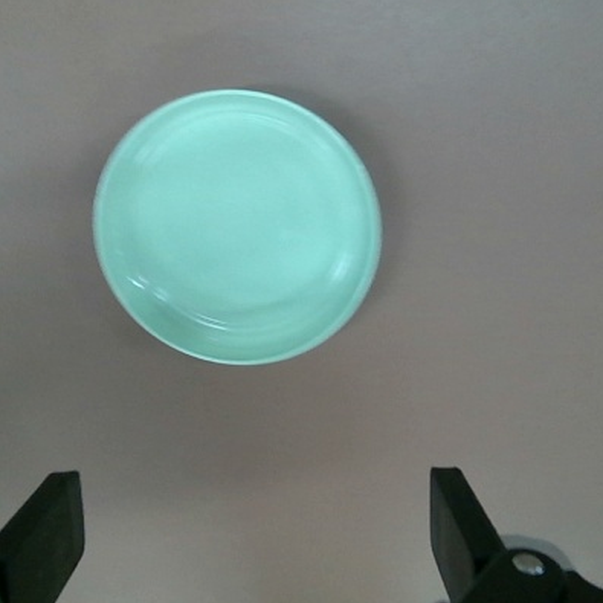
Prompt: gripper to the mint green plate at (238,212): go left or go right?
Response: Left

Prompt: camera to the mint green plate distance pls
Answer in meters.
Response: About 0.429 m

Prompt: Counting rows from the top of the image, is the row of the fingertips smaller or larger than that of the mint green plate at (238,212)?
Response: Larger

